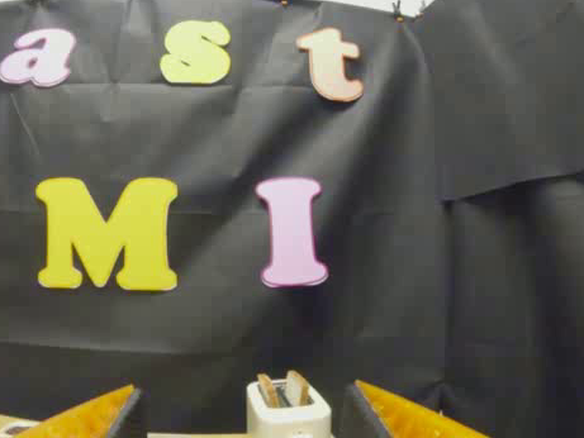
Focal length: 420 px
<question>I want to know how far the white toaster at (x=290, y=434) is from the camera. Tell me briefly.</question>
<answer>The distance between the lens and the white toaster at (x=290, y=434) is 576 millimeters.</answer>
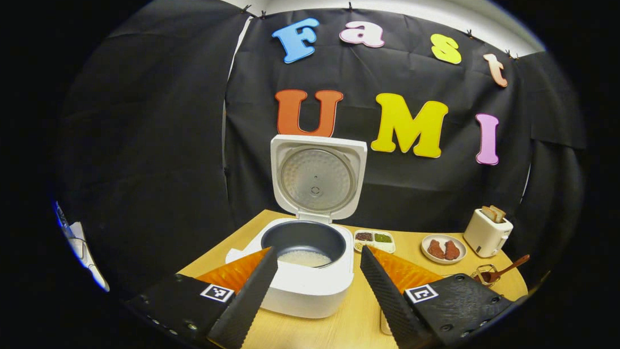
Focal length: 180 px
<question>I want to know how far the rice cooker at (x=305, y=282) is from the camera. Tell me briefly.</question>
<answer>The distance between the lens and the rice cooker at (x=305, y=282) is 218 millimeters.</answer>
